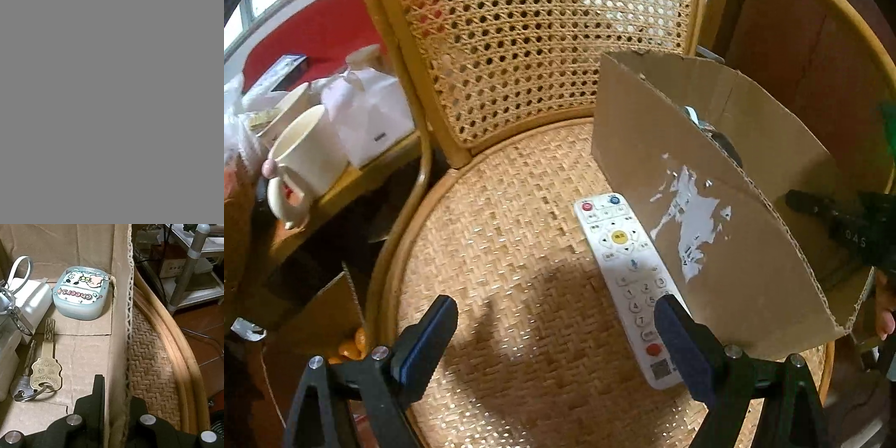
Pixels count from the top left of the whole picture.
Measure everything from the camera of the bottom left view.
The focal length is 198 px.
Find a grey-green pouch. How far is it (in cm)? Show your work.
Pixel: (81, 296)
Edge pixels: (54, 287), (106, 298)
Size in pixels = sqrt((106 - 54)**2 + (298 - 287)**2) = 53 px
Actual size ~ 5.6 cm
Depth = focal length * actual size / size in pixels = 198 * 5.6 / 53 = 20.9 cm
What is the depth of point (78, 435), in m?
0.072
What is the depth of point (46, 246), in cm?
19.9
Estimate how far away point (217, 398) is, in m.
0.521
